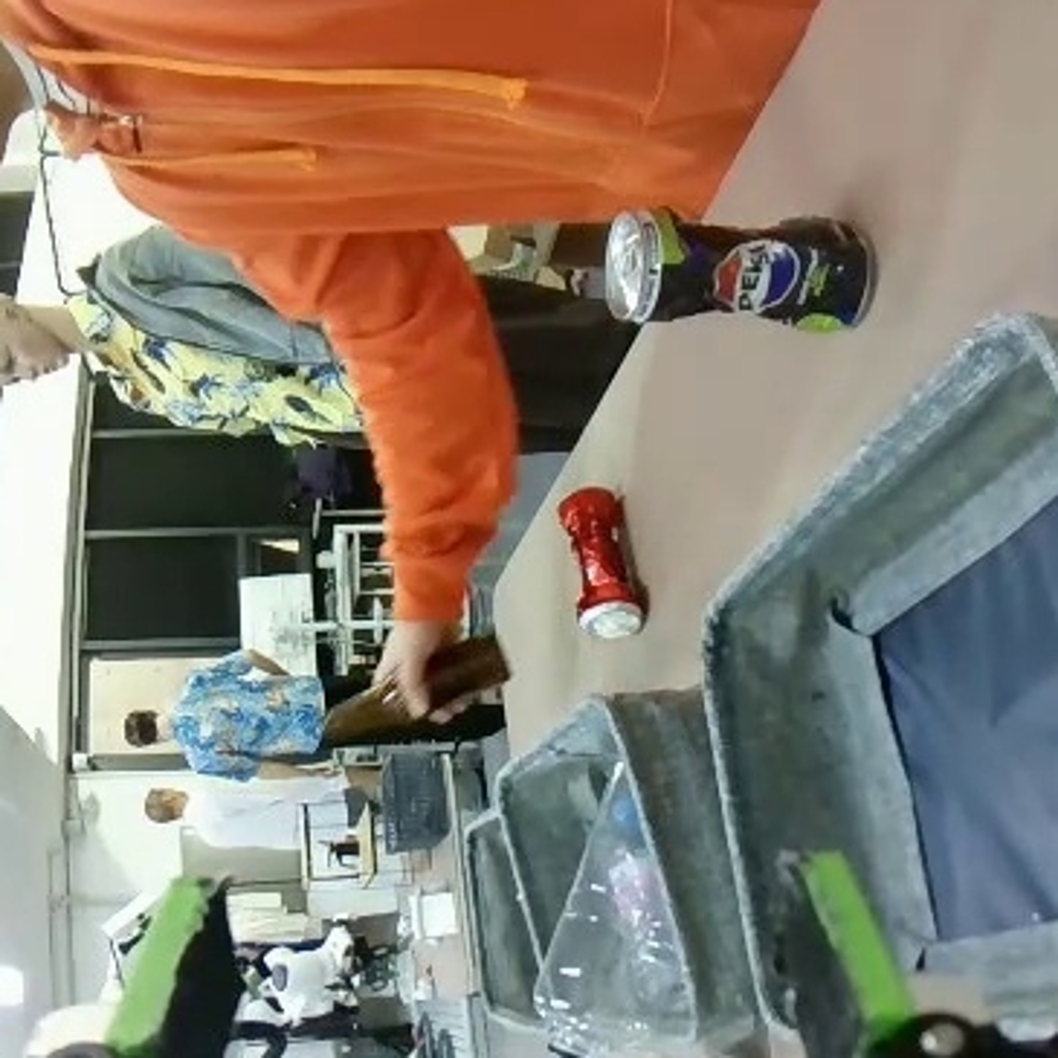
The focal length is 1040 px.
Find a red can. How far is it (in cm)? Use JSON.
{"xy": [613, 610], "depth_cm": 83.6}
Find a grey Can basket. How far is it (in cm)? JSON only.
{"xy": [946, 447], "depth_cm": 37.3}
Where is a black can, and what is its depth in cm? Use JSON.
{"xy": [798, 273], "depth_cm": 49.3}
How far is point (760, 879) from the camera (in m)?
0.488
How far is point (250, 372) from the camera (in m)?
1.695
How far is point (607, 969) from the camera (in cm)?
78.7
